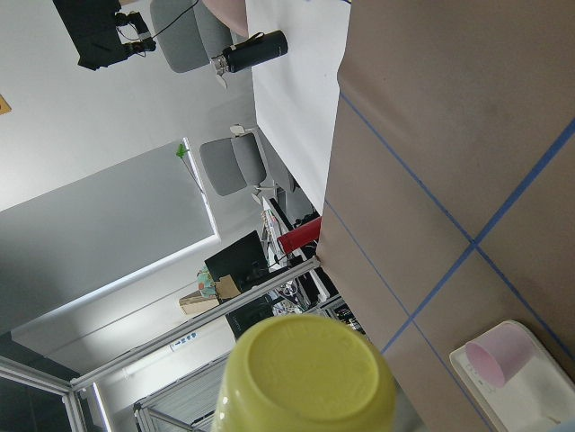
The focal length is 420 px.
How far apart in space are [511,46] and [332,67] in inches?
24.95

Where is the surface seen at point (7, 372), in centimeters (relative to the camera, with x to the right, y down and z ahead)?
(-76.5, 42.8, 112.4)

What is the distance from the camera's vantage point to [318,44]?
1067 mm

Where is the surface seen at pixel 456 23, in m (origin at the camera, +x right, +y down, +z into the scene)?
(0.208, -0.236, 0.514)

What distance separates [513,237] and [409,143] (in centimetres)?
22.8

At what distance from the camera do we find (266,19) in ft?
4.223

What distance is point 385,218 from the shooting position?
909mm

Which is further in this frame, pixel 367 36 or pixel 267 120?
pixel 267 120

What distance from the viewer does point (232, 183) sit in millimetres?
3229

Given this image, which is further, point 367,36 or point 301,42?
point 301,42

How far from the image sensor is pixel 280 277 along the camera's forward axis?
147.7 cm

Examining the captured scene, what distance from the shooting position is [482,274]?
27.06 inches

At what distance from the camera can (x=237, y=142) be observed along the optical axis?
120.74 inches

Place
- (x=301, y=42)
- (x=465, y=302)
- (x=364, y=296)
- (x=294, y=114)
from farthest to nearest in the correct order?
(x=294, y=114) → (x=364, y=296) → (x=301, y=42) → (x=465, y=302)

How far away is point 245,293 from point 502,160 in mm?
1069

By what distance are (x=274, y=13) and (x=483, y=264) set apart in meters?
0.933

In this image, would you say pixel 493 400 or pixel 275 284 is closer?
pixel 493 400

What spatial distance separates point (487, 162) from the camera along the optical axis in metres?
0.569

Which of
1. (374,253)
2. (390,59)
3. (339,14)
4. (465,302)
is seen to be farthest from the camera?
(374,253)

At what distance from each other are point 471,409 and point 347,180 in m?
0.593

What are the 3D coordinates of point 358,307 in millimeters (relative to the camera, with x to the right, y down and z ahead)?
(226, 301, 1351)

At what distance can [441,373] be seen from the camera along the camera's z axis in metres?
0.993

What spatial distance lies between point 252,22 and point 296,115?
1.131 ft
